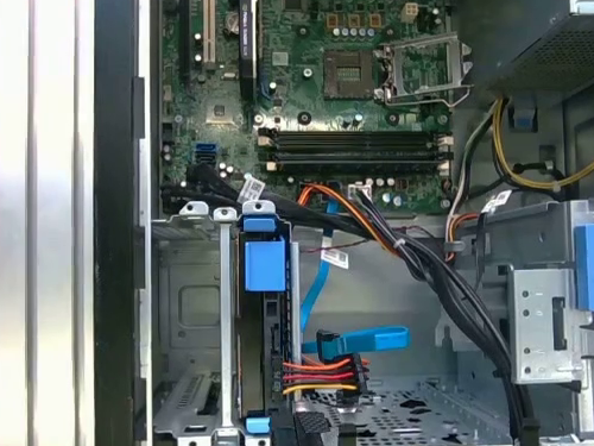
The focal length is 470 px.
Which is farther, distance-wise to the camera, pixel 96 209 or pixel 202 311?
pixel 202 311

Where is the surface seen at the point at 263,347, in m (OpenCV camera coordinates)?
(-0.018, 0.067, 0.250)

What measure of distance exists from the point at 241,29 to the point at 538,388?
0.30 meters

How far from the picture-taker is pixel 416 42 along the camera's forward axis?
406 millimetres

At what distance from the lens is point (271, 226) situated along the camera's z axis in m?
0.25

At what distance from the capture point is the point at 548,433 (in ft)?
0.91

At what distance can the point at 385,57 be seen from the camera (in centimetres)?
41.2

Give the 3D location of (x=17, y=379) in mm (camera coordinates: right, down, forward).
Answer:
(-236, 132, 373)

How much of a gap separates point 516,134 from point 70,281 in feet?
1.34

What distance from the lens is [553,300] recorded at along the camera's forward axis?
260mm

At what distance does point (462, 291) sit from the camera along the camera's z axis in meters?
0.32

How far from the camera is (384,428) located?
0.30m

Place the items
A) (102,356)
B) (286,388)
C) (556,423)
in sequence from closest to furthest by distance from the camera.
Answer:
(102,356) < (286,388) < (556,423)

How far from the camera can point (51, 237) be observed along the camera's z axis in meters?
0.39

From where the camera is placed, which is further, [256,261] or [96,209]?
[256,261]

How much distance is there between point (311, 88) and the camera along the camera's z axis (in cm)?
40.7

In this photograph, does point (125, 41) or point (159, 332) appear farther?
point (159, 332)

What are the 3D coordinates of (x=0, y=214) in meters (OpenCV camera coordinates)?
(-0.254, -0.008, 0.387)

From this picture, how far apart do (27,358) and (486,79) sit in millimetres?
434

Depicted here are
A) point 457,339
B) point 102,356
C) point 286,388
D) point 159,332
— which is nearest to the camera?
point 102,356

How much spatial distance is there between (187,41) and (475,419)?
35.7 centimetres

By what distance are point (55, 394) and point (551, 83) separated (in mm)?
473

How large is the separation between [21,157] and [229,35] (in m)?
0.21
